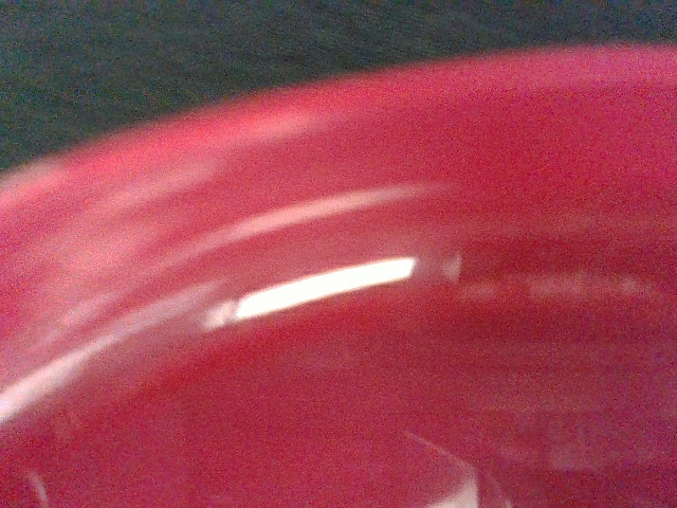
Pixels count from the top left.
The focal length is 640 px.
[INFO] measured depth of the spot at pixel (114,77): 0.062 m
